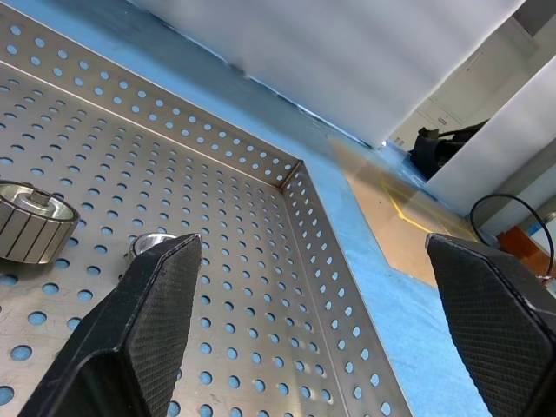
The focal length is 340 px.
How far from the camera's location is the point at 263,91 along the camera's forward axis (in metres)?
0.616

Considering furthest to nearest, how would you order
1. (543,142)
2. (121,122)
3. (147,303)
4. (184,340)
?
(543,142) → (121,122) → (184,340) → (147,303)

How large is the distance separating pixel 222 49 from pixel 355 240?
1.497 feet

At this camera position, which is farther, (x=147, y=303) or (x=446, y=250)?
(x=446, y=250)

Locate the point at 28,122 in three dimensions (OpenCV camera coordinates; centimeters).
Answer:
(-15.4, -5.6, 21.0)

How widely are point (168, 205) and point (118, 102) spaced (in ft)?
0.363

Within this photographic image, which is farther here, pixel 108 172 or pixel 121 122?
pixel 121 122

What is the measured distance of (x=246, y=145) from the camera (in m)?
0.317

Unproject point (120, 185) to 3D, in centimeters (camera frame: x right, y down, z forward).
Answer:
(-9.8, -1.6, 21.6)

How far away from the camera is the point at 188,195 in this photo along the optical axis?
0.245 meters

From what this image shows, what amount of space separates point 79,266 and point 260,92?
0.501m

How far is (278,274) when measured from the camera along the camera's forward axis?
244 mm

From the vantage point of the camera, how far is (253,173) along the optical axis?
1.074ft

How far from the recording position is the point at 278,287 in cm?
23.5

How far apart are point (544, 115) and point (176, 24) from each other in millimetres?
808

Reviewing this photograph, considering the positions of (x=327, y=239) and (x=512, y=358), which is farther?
(x=327, y=239)

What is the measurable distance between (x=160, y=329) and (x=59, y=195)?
15.2 centimetres

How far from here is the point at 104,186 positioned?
0.205 m

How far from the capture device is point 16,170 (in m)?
0.177

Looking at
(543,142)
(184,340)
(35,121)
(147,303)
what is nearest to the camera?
(147,303)

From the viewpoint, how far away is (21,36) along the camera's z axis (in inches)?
9.28

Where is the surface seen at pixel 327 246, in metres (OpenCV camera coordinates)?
(0.038, 0.026, 0.252)
